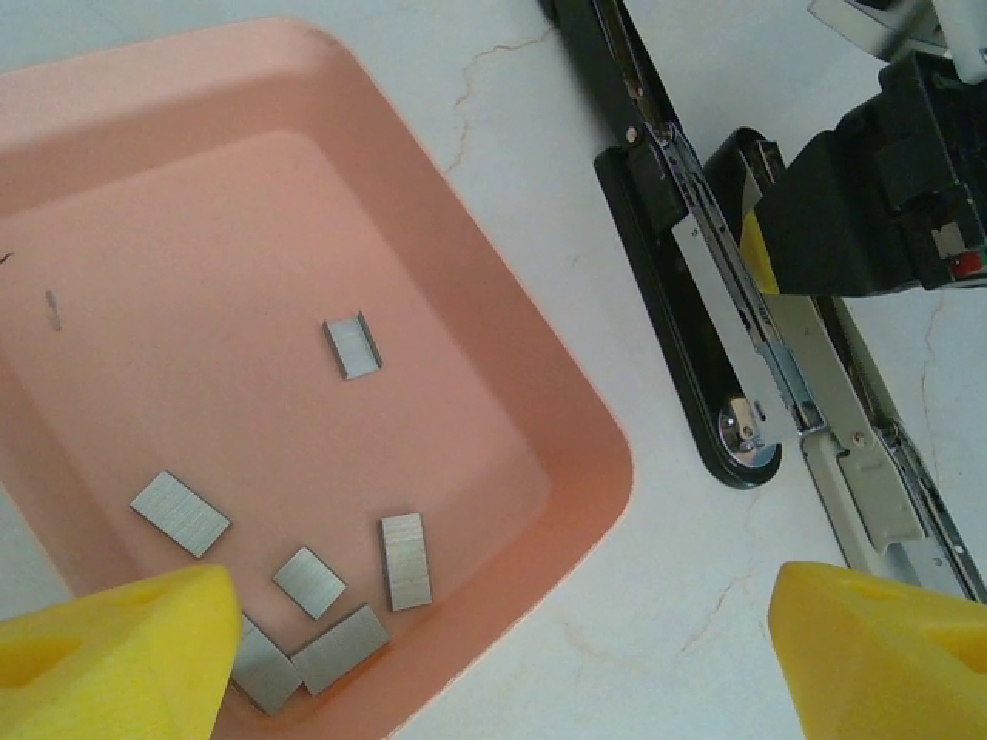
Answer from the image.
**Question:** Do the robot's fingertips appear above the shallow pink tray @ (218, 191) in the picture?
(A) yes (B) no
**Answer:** (B)

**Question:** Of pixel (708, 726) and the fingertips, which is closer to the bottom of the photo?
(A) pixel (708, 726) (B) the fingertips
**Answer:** (A)

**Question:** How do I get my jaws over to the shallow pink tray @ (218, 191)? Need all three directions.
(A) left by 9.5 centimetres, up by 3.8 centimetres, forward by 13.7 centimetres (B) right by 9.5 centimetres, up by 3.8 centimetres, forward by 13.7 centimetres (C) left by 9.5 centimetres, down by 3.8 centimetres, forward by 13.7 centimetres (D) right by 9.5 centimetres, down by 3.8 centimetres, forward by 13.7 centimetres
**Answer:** (A)

